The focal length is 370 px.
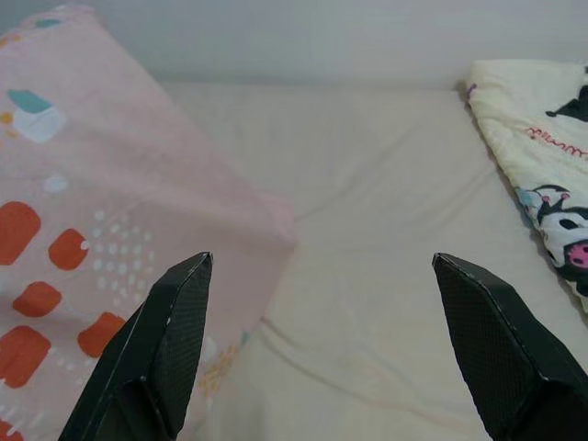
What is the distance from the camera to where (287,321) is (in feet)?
1.573

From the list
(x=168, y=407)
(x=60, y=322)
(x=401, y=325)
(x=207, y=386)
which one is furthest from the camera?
(x=401, y=325)

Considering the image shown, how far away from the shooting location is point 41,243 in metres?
0.219

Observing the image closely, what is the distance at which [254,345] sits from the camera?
17.92 inches

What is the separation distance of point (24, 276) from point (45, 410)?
0.262 feet

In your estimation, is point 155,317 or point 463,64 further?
point 463,64

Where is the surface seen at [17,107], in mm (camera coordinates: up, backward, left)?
(66, -227, 169)

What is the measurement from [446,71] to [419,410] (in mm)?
774

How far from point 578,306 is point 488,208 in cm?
19.8

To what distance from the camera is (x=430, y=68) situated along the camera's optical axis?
88.5 centimetres

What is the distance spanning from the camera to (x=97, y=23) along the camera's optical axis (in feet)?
0.950

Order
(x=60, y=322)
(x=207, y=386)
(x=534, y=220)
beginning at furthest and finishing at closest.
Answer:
(x=534, y=220) → (x=207, y=386) → (x=60, y=322)

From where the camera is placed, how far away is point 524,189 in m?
0.635

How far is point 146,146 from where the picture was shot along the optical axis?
279mm

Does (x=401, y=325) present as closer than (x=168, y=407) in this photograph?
No

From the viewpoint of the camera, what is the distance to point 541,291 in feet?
1.724

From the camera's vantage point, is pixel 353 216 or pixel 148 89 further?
pixel 353 216

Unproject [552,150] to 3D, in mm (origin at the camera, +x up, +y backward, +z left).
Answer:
(125, -696, -487)

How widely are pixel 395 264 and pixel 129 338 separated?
1.691 feet

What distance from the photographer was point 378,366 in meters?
0.446

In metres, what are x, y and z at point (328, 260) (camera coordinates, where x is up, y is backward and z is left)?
(-0.065, -0.551, -0.051)

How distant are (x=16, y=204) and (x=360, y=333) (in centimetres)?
39.0

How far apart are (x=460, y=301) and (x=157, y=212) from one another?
22.5cm
